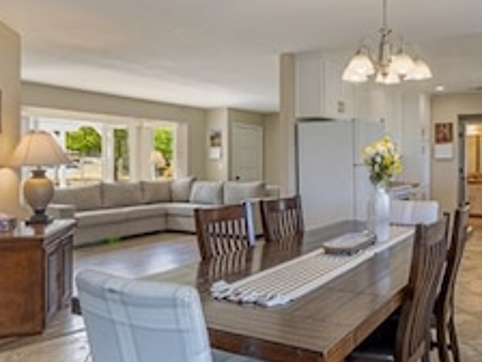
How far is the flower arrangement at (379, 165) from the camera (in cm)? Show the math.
Edge pixels: (368, 144), (389, 185)
True size ≈ 27.3 cm
Size in pixels = √((389 − 368)² + (185 − 144)²) = 46 px
Focal length ≈ 500 px
Distance from the camera = focal length × true size / size in pixels = 500 × 27.3 / 46 = 296.7 cm
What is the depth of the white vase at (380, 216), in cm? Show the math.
Edge pixels: (381, 184), (380, 242)
True size ≈ 35.2 cm
Size in pixels = √((381 − 380)² + (242 − 184)²) = 58 px
Distance from the camera = focal length × true size / size in pixels = 500 × 35.2 / 58 = 303.4 cm
